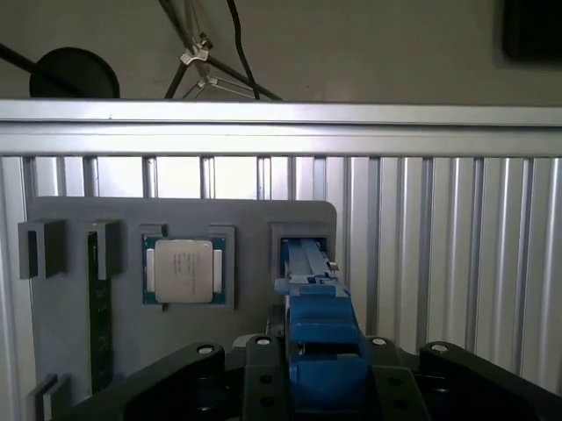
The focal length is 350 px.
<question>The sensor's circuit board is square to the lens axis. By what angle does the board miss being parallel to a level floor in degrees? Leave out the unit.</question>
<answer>5</answer>
